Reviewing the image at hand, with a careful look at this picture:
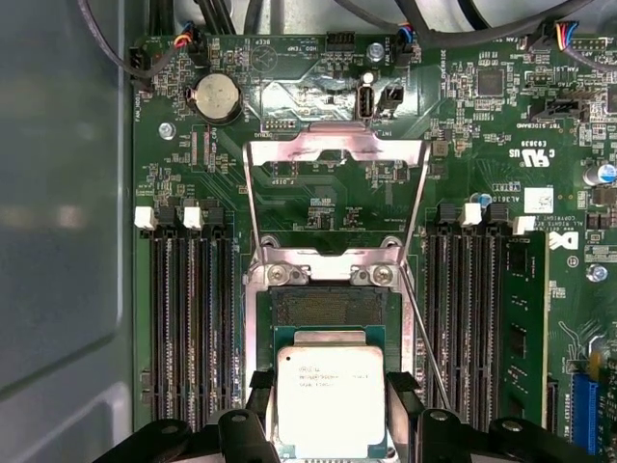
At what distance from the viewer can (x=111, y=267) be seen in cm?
16.2

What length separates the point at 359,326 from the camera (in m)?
0.154

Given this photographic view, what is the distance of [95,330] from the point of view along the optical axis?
0.493ft

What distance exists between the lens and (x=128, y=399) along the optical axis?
174mm

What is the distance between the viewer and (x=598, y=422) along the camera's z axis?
0.524ft

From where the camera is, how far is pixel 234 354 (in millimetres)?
173

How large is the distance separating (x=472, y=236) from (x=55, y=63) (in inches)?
6.78

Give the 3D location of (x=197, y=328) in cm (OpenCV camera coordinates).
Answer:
(-5.0, 4.1, 17.2)

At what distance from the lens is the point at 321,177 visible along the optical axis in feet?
0.566

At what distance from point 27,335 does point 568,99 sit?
0.219 m

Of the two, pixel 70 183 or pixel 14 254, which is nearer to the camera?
pixel 14 254

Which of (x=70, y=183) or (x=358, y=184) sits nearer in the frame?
(x=70, y=183)

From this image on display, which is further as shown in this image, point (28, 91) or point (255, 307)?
point (255, 307)

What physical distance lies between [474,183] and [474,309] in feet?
0.184

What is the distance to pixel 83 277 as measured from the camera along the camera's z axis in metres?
0.143

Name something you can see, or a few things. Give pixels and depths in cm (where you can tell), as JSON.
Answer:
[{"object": "thin locking lever", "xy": [424, 338], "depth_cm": 17.0}, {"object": "grey case wall", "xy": [58, 242], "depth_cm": 12.9}, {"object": "cpu cover", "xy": [337, 145]}]

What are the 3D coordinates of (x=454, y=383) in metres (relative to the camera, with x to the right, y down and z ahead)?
(0.066, 0.066, 0.171)

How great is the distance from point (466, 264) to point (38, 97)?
0.172 m
